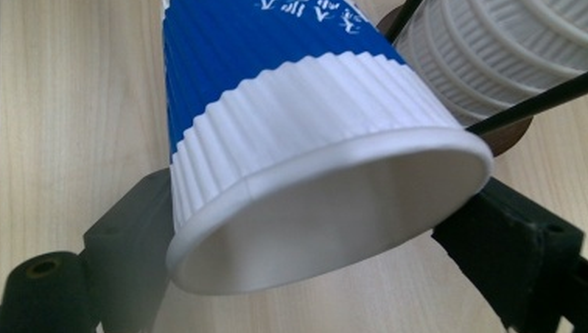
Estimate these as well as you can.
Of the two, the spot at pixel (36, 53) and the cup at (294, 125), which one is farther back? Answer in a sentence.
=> Comparing the spot at pixel (36, 53) with the cup at (294, 125), the object at greater depth is the spot at pixel (36, 53).
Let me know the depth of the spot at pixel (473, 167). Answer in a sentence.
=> Along the camera's viewing axis, the spot at pixel (473, 167) is 6.8 cm out.
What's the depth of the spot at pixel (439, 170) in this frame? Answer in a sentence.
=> In camera coordinates, the spot at pixel (439, 170) has a depth of 7.5 cm.
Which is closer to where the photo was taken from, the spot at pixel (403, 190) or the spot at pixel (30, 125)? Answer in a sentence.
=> Of the spot at pixel (403, 190) and the spot at pixel (30, 125), the shallower in depth is the spot at pixel (403, 190).
